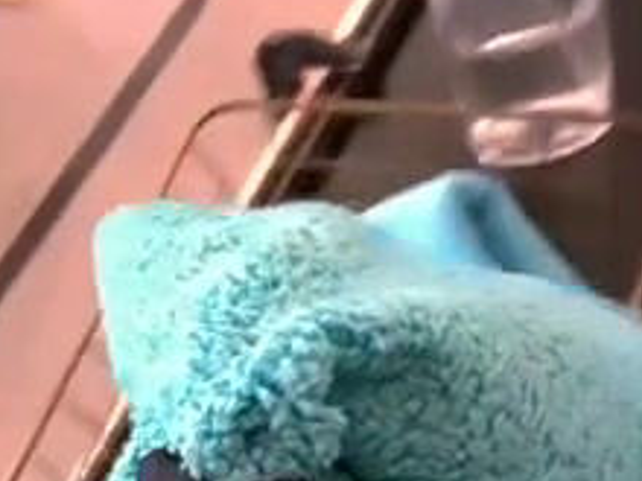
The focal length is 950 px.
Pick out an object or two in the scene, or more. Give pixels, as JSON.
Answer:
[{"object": "turquoise towel", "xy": [512, 427]}]

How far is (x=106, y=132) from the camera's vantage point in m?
2.067

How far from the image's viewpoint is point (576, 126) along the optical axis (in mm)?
534

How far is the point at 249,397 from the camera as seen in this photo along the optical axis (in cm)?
9.8

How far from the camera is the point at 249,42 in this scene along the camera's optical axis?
82.66 inches

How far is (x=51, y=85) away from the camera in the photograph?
7.297 feet

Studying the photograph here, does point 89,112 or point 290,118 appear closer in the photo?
point 290,118

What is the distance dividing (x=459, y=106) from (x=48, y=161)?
1.670m

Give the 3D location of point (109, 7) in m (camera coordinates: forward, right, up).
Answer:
(2.348, -0.530, 0.578)

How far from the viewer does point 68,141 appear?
2086 mm

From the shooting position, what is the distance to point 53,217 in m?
1.951

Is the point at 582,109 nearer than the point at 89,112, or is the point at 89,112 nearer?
the point at 582,109

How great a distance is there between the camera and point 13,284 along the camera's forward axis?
6.111 feet

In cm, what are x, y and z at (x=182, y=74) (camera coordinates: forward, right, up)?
(210.9, -31.3, 36.5)

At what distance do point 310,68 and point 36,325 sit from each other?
131.0cm

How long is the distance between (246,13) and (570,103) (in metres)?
1.728

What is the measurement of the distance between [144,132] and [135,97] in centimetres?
12.3

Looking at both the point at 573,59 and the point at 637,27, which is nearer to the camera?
the point at 573,59
